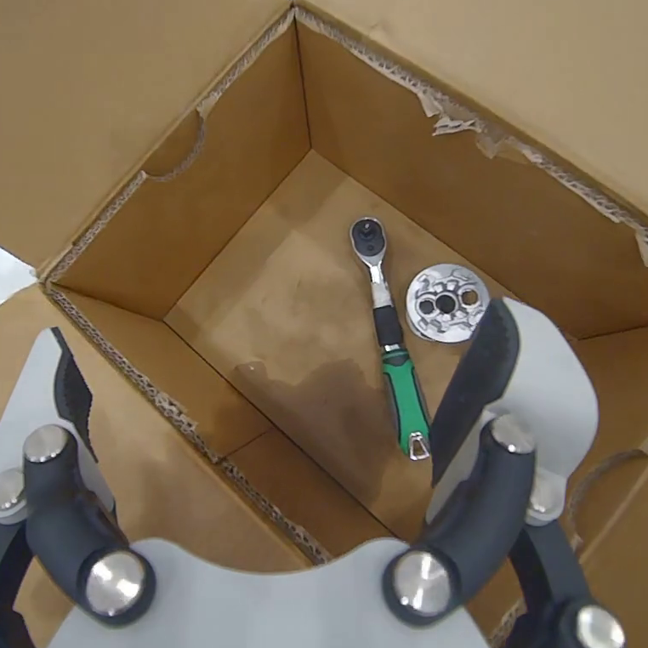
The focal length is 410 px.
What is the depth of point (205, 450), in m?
0.21
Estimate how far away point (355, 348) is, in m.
0.36
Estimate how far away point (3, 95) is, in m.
0.20
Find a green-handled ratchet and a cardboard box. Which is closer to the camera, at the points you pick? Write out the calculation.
Green-handled ratchet: pixel (390, 338), depth ≈ 33.8 cm
Cardboard box: pixel (522, 48), depth ≈ 20.9 cm
Comparison: 20.9 < 33.8
Closer to the camera: cardboard box
